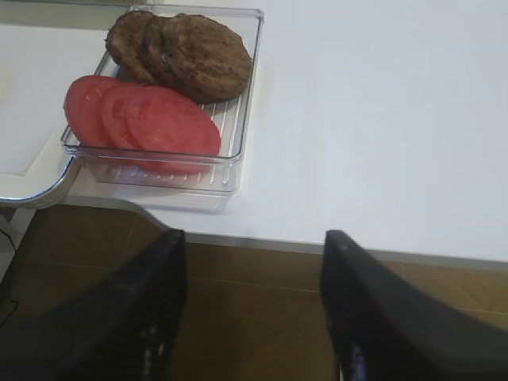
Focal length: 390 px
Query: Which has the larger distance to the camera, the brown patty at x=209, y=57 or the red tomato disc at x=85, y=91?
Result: The brown patty
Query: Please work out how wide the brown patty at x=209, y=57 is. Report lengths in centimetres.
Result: 8.6 centimeters
